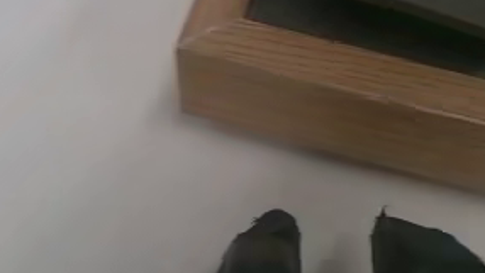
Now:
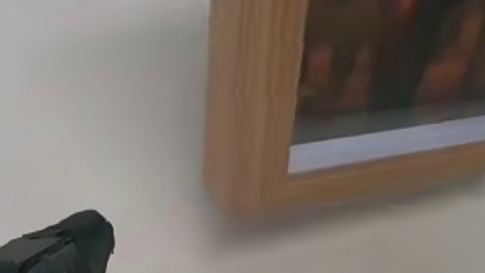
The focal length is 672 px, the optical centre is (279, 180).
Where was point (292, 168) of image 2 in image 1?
moved
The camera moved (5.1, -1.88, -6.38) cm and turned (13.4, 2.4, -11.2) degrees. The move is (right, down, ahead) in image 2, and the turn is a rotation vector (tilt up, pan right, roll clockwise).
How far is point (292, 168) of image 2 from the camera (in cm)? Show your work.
Match in image 1: it moved, so can't triangulate
Depth ~ 18.8 cm
